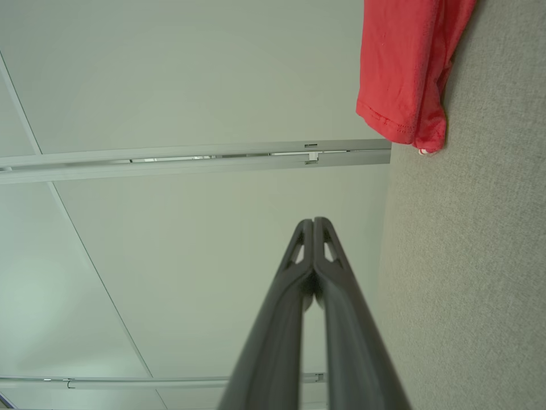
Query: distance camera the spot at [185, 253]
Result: ~79.0 cm.
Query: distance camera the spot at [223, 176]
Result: ~67.5 cm.
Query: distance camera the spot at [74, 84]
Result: ~59.0 cm.
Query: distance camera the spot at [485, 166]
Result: ~15.9 cm.
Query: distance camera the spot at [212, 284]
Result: ~82.4 cm.
